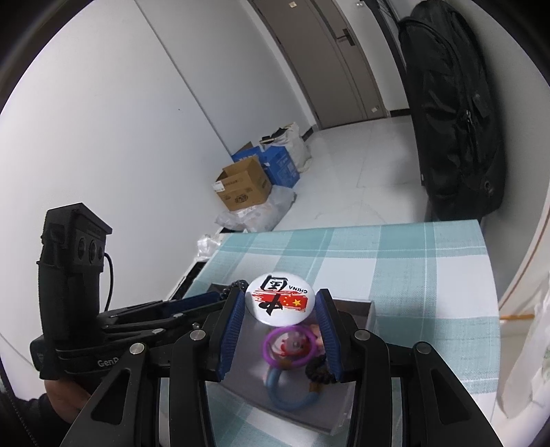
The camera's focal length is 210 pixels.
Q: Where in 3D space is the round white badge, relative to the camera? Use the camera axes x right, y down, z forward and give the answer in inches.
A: (0.0, 1.4, 4.8)
